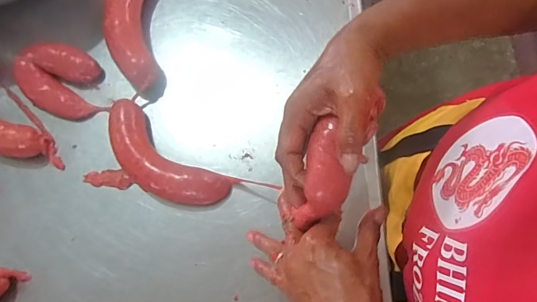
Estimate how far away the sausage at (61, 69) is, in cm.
52.0
